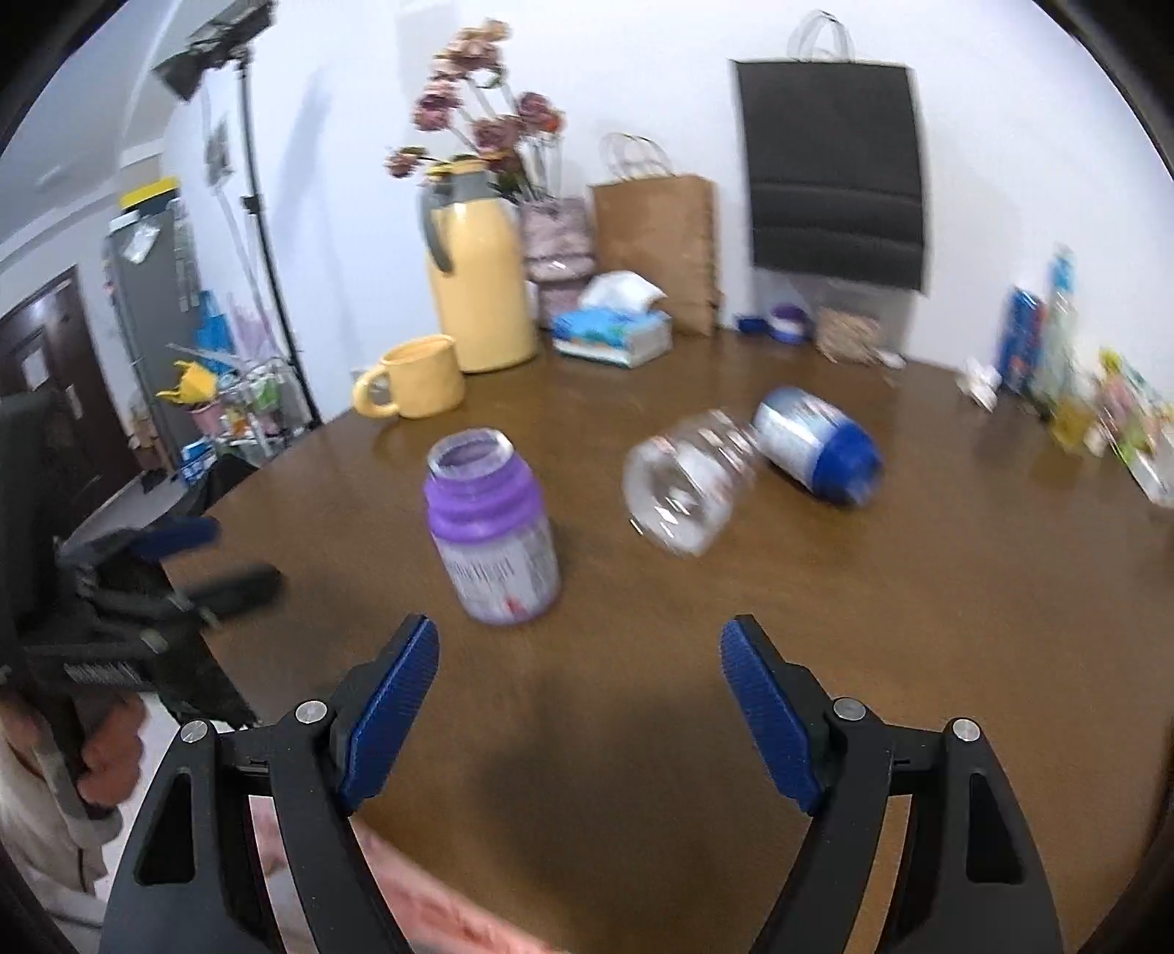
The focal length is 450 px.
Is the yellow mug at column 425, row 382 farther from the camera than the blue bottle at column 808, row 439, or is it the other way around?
yellow mug
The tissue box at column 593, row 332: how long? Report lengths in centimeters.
16.6
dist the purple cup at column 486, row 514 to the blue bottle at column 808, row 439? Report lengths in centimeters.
22.4
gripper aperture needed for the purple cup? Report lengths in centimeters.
5.9
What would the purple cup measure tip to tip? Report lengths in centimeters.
10.9
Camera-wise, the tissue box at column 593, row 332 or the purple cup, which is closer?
purple cup
